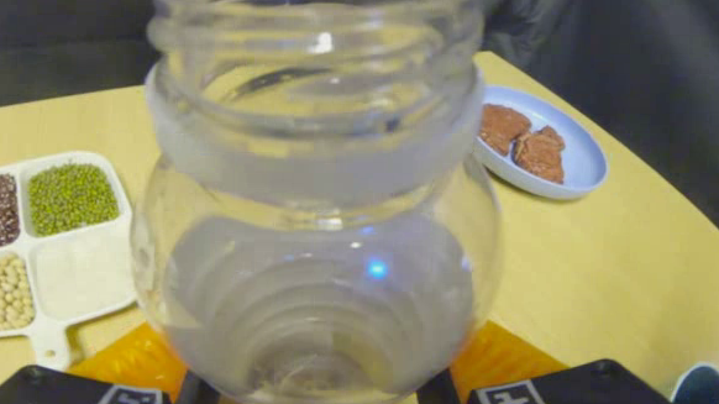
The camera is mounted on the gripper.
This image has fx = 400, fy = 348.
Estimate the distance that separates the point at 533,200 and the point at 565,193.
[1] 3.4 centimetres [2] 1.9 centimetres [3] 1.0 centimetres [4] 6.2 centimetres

1

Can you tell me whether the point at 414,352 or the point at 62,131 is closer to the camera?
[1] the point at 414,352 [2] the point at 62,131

1

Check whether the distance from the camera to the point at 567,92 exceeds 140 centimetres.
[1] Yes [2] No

2

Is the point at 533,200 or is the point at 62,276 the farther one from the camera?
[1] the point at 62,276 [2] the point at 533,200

2

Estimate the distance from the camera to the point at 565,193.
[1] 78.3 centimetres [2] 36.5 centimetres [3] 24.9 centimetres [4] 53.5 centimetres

2

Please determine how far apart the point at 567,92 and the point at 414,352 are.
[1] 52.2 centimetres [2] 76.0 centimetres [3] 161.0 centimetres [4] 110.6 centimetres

4

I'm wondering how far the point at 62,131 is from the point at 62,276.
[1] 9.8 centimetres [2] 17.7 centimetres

2

